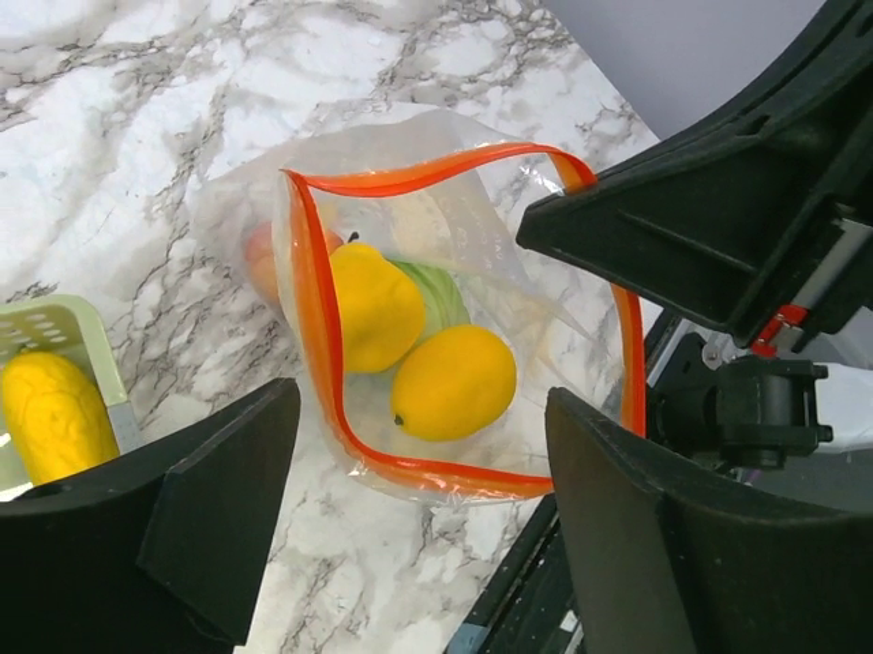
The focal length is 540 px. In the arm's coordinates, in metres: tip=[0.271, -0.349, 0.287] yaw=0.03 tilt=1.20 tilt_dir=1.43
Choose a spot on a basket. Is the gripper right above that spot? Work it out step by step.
Basket: pixel (62, 326)
Going straight down, the gripper lands at: (284, 454)
Gap right in the image ≈ -0.136 m
Gap up in the image ≈ 0.063 m
Image right, in the arm's axes = (cos(yaw), sin(yaw)) = (cos(0.03), sin(0.03)) = (1.000, 0.030)
Image up, in the arm's axes = (-sin(yaw), cos(yaw)) = (-0.030, 1.000)
Move = gap right × image right + gap up × image up = -0.136 × (1.000, 0.030) + 0.063 × (-0.030, 1.000) = (-0.138, 0.059) m
Goal = tip + move = (0.271, -0.349) + (-0.138, 0.059) = (0.133, -0.290) m
Distance to move = √((-0.138)² + 0.059²) = 0.150 m
Lined up (within 0.02 m)? 0.150 ≥ 0.02, so no
